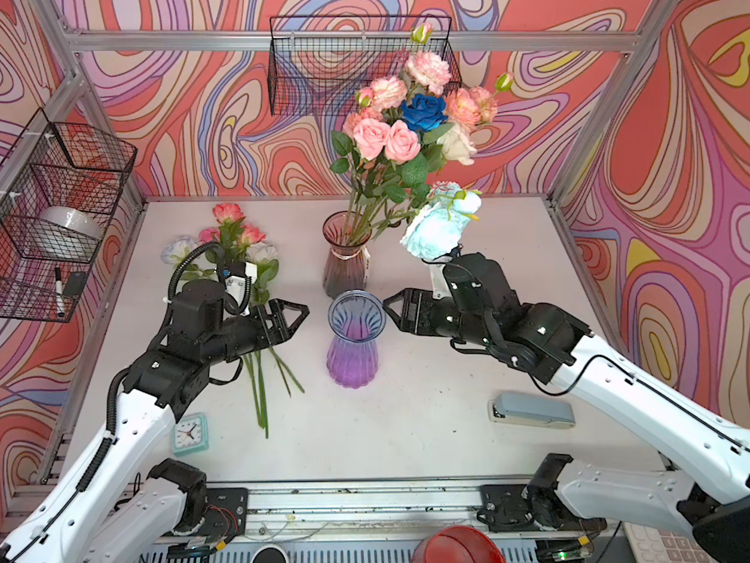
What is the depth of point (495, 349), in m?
0.54
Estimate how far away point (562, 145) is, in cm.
117.4
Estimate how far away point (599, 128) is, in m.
1.09
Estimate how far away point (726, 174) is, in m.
0.74
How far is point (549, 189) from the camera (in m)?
1.29
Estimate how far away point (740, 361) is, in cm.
71.8
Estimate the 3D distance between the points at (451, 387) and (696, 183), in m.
0.59
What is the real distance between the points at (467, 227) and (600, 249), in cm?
69.1
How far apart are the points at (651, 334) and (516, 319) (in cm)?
57.8
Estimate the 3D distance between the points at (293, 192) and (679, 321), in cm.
93.4
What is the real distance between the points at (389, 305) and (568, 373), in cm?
28.8
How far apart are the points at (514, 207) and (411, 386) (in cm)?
65.4
